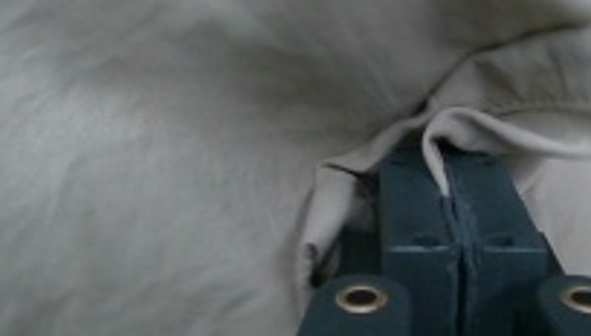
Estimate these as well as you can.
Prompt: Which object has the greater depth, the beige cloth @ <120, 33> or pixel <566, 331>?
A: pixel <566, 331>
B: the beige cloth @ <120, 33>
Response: B

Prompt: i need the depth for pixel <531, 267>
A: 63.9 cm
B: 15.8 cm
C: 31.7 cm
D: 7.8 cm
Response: D

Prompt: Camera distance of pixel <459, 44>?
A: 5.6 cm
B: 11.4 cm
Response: B

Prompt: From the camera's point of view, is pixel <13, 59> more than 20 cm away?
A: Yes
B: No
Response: B

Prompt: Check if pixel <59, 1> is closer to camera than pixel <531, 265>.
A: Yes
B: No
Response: B

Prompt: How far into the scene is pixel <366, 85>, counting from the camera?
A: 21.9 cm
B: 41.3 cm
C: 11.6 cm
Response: C

